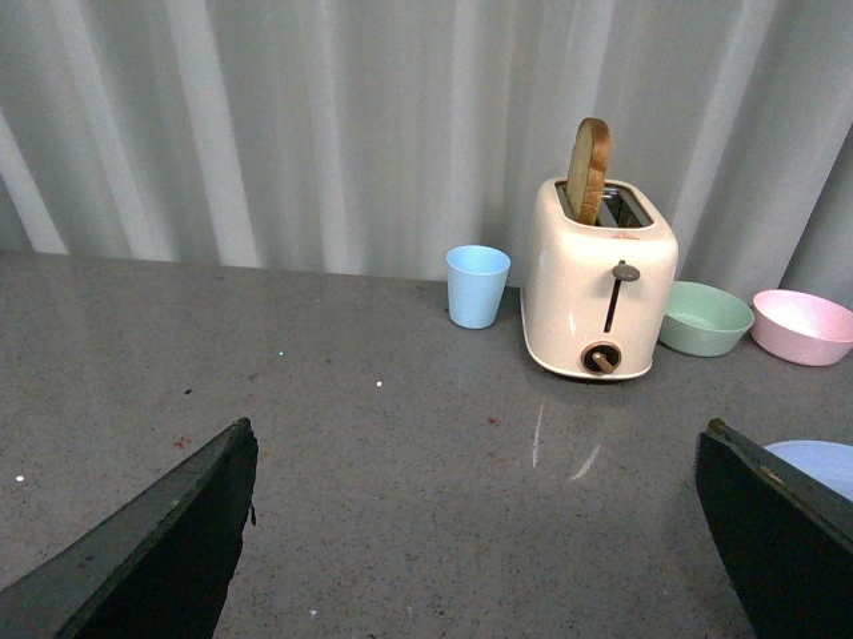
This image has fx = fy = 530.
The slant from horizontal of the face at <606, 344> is 79°.
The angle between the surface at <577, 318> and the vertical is 1°.
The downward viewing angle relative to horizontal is 30°.
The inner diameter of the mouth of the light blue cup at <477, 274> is 74 mm.
